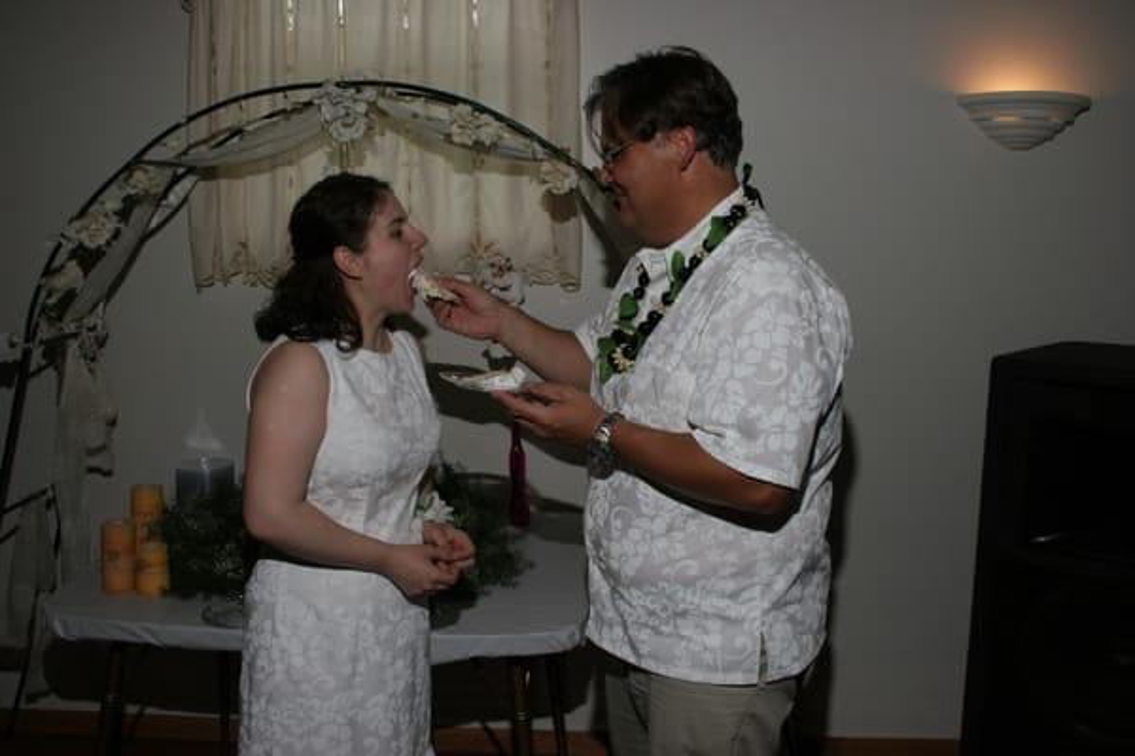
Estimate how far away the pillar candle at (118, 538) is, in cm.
293.6
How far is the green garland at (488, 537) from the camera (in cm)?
297.9
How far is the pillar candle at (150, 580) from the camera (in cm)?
292.6
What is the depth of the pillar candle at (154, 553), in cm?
292.4
